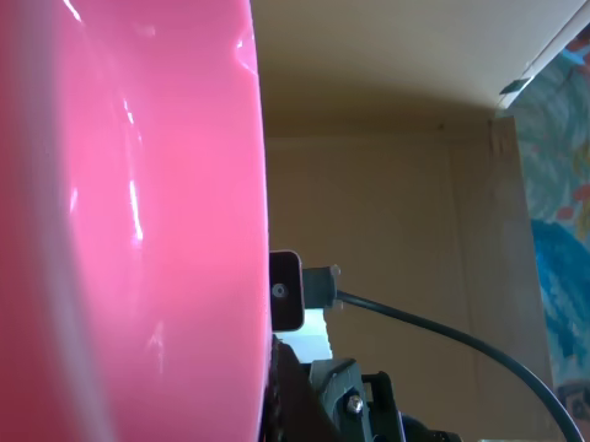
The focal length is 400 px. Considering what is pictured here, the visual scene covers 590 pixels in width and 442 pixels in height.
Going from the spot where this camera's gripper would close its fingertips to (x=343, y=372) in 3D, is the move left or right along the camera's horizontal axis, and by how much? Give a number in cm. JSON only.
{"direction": "right", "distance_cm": 2.6}

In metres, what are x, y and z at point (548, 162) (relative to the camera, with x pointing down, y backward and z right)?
(-0.307, -2.172, 1.330)

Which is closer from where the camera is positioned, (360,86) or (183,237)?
(183,237)

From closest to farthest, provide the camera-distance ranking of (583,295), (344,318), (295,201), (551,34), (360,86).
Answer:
1. (551,34)
2. (360,86)
3. (344,318)
4. (295,201)
5. (583,295)

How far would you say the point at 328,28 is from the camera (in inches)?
22.70

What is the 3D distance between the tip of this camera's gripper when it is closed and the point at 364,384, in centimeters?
11.2

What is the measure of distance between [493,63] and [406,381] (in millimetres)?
579

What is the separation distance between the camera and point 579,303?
6.734 ft

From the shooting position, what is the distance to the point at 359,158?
85.2 cm

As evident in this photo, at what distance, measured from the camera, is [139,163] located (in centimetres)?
7.2

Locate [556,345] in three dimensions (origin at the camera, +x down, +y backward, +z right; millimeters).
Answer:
(618, -2043, 1289)

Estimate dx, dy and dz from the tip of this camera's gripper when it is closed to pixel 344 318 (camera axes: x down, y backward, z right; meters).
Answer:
(0.159, -0.700, 0.104)

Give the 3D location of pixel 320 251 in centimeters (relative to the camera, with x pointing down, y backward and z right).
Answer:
(6.2, -82.5, 5.0)

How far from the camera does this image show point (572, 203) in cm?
212.3

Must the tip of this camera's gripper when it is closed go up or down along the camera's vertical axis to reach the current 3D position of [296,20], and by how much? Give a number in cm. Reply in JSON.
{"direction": "up", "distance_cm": 31.5}

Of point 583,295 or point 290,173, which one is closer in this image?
point 290,173

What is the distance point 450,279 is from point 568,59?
2117 mm

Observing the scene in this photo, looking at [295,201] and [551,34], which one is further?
[295,201]

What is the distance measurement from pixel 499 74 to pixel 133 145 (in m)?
0.763

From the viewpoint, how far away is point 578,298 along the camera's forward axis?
2057 millimetres

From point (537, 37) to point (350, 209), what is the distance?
1.356 feet

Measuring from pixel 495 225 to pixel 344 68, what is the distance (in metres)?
0.424

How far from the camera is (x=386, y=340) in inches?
30.73

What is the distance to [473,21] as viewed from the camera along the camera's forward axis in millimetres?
568

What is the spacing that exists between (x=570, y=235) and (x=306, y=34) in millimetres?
2078

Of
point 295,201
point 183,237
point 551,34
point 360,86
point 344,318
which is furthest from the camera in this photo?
point 295,201

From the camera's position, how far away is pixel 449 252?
797mm
